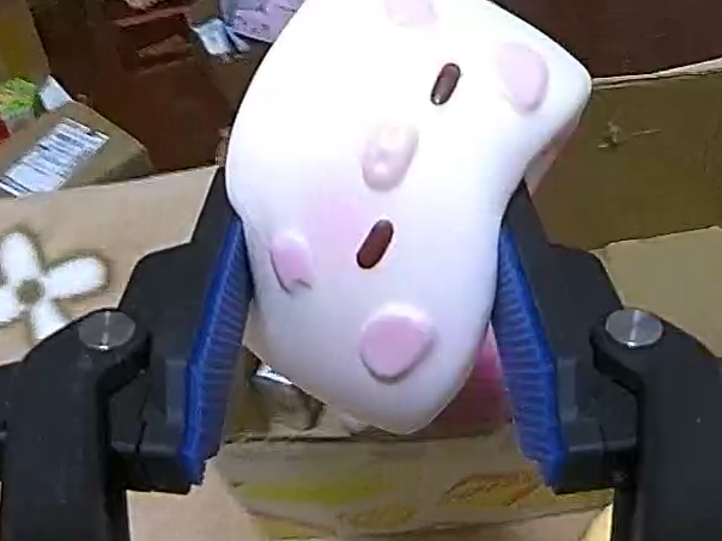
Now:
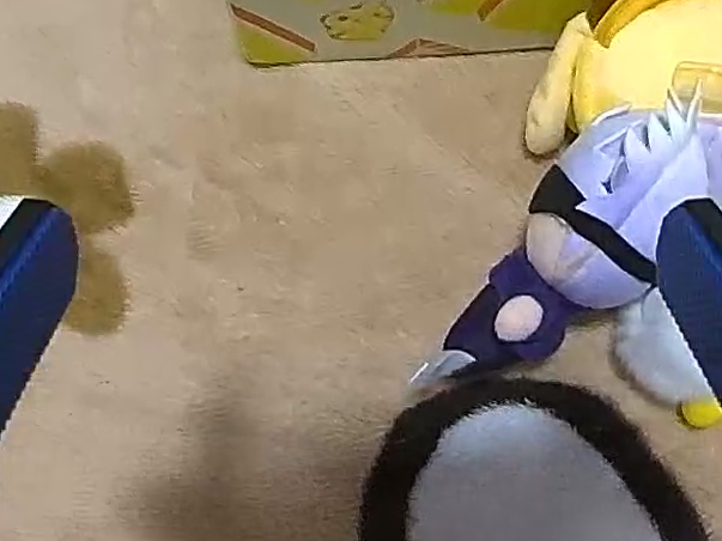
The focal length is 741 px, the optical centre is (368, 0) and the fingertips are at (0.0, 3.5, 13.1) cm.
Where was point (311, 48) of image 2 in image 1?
[331, 531]
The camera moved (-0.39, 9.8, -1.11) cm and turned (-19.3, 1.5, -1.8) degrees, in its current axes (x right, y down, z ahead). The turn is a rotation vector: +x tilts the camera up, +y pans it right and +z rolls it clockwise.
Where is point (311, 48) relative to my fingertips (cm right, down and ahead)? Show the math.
Same point in image 1: (331, 531)
Lens distortion: too large to triangulate
Estimated depth: about 30.1 cm
Right of the camera = (x - centre x) * depth / focal length = (311 - 368) * 30.1 / 741 = -2.3 cm
Down from the camera = (y - centre y) * depth / focal length = (48 - 0) * 30.1 / 741 = 1.9 cm
Offset = (right, down, depth) - fingertips = (-2.3, 1.9, 30.1) - (0.0, 3.5, 13.1) = (-2.3, -1.6, 17.0) cm
Would the fingertips close on that exact spot? no
